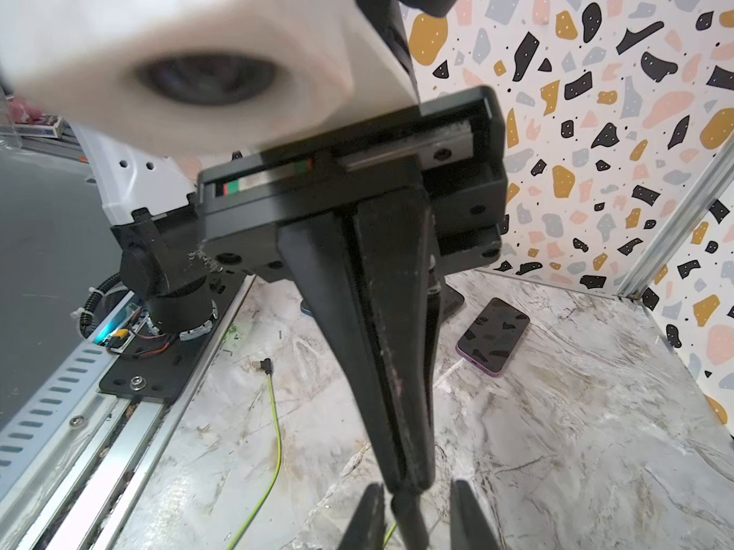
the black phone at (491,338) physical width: 2.7 inches
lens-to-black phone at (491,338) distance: 21.0 inches
